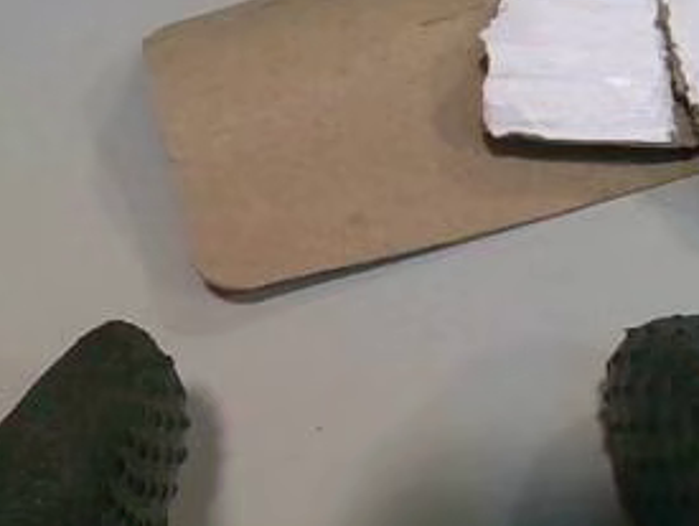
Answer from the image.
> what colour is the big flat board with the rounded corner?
it's a light brown, tan colour.
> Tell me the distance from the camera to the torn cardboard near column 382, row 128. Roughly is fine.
Roughly 13 cm
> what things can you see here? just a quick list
a flat brown board, white pieces with ragged edges, two dark bumpy gripper fingers
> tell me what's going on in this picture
a gripper with two dark, bumpy fingers is over a pale grey surface, where a flat brown board lies with ragged-edged white material on top of it.
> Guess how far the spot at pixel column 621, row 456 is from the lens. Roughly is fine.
Roughly 10 cm
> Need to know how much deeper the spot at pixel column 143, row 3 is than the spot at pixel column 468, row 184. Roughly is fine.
Roughly 4 cm
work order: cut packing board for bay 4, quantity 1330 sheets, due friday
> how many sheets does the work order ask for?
1330 sheets
